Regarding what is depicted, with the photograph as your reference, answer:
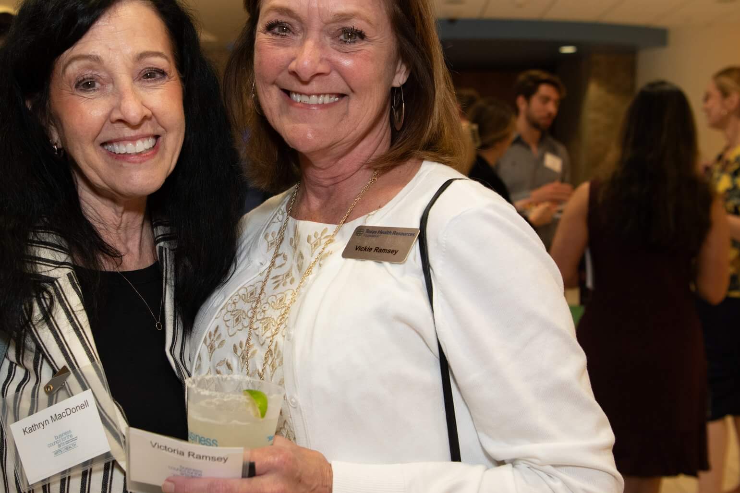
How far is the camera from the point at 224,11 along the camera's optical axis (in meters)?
11.3

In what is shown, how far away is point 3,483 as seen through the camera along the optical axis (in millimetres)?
1280

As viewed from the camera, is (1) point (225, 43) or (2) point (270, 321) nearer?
(2) point (270, 321)

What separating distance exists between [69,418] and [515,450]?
67 cm

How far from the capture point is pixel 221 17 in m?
11.8

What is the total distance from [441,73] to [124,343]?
0.73m

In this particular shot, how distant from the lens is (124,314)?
1416 mm

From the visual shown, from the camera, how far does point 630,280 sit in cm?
295

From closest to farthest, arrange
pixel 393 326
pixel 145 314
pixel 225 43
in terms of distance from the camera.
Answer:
pixel 393 326
pixel 145 314
pixel 225 43

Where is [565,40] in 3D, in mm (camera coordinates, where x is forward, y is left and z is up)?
(13235, -3150, 3347)

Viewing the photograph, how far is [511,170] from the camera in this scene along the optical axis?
16.8 feet

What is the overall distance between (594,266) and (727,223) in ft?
1.94

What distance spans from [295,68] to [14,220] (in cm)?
54

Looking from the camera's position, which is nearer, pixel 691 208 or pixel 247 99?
pixel 247 99

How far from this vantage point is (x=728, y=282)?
346cm

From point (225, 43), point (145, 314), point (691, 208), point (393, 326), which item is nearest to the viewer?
point (393, 326)

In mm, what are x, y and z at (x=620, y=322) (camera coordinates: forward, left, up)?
(2959, -883, -266)

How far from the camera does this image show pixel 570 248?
3.04 m

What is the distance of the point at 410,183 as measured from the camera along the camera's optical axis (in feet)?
4.42

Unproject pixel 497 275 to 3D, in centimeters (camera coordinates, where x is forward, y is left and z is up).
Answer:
(117, -18, -4)

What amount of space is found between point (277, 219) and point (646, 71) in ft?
44.5

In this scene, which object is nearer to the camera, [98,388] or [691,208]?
[98,388]

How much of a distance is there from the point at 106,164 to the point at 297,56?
0.38 meters
